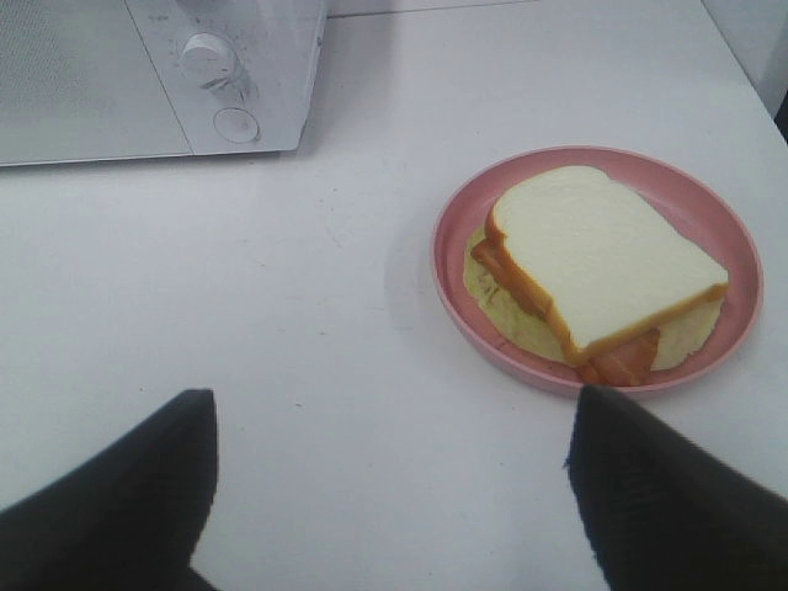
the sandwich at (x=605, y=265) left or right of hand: right
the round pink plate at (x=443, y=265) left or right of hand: right
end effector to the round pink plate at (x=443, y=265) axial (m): 0.295
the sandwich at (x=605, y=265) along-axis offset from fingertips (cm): 24.8
